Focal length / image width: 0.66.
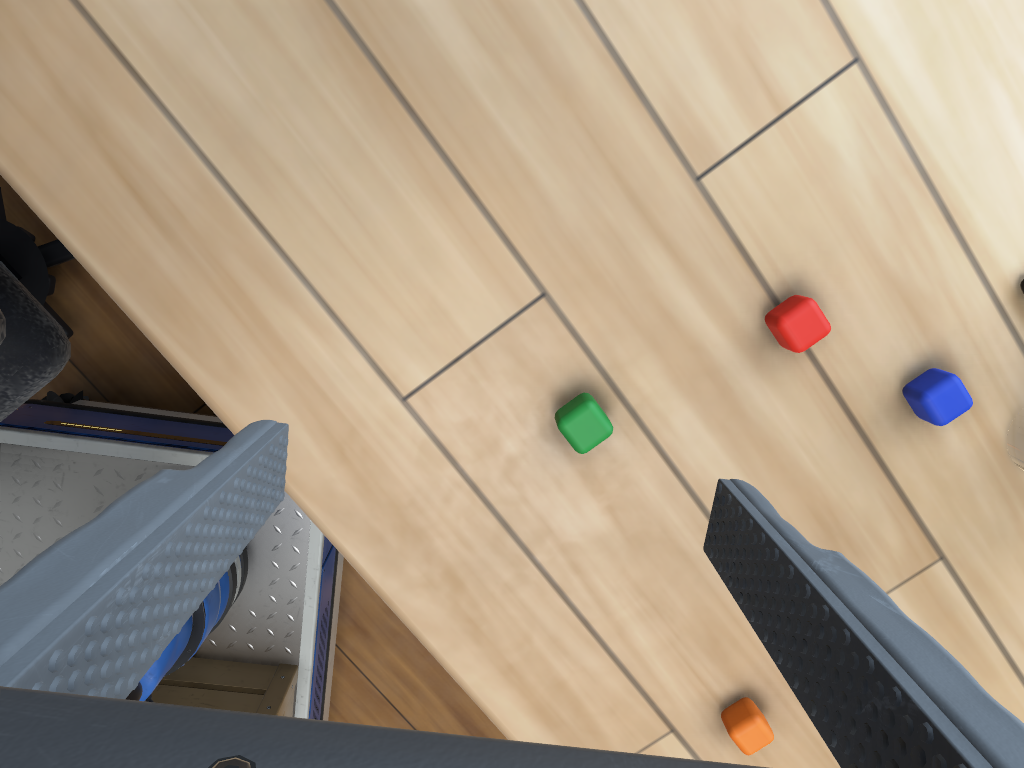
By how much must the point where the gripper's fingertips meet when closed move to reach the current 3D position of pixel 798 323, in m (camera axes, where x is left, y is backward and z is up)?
(-0.183, -0.225, 0.069)

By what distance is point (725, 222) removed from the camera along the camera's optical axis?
443 millimetres

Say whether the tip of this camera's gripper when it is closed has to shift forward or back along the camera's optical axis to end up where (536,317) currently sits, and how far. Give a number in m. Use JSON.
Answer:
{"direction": "forward", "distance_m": 0.248}

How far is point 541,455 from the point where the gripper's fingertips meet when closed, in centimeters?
27.3

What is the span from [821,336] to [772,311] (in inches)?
1.35

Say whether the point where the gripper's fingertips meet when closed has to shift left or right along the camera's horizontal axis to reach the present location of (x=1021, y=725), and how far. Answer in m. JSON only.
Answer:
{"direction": "right", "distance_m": 0.082}

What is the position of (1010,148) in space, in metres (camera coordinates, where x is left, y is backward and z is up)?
(-0.319, -0.438, 0.151)

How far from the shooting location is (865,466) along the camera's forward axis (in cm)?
48.6

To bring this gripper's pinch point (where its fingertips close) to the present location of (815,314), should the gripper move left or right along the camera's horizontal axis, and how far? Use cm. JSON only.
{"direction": "right", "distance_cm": 19.4}

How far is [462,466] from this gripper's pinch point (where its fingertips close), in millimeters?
274

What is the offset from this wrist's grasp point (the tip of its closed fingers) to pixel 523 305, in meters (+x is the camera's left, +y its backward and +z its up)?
(-0.011, -0.246, 0.083)

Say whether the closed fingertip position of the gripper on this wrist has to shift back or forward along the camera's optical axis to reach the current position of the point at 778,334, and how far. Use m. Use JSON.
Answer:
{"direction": "forward", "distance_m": 0.237}

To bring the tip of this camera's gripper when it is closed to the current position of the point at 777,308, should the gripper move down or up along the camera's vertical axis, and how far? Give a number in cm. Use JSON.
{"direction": "up", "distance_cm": 8.1}

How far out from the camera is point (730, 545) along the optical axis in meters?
0.190

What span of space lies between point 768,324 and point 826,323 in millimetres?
35

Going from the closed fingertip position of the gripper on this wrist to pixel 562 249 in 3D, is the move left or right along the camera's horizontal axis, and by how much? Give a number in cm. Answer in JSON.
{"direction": "right", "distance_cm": 3.6}

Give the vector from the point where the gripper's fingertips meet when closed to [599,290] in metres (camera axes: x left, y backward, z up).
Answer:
(-0.061, -0.245, 0.093)

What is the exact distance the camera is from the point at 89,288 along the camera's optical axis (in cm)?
116.5

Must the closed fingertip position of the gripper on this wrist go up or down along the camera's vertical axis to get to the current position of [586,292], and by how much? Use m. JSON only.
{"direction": "up", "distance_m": 0.092}

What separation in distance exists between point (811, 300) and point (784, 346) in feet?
0.115
